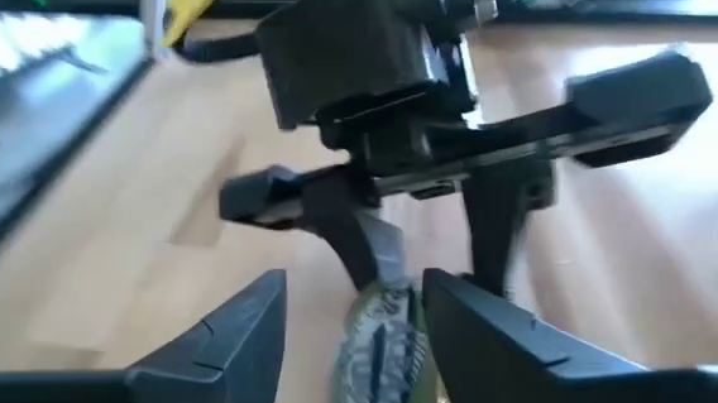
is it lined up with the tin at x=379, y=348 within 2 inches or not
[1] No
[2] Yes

[2]

